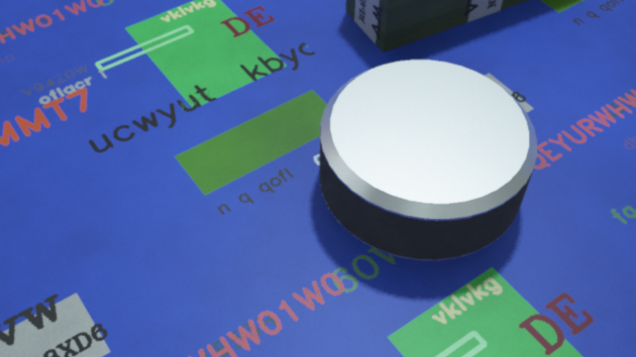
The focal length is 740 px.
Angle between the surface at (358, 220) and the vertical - 0 degrees
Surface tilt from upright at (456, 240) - 0 degrees
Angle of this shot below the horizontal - 50 degrees
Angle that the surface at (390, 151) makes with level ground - 0 degrees
